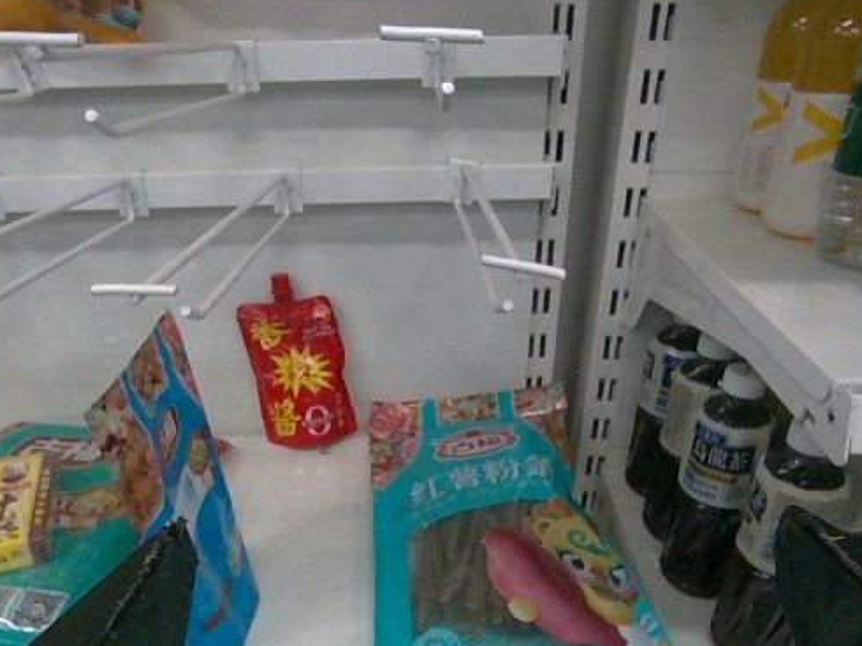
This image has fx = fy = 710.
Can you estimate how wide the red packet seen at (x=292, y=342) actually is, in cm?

9.0 centimetres.

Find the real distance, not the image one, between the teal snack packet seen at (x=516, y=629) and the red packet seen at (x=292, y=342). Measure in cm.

35.3 centimetres.

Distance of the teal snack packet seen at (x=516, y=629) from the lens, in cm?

45.8 centimetres.

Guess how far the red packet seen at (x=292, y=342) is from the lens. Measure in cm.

68.1 centimetres.

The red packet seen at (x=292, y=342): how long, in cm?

17.5 centimetres.

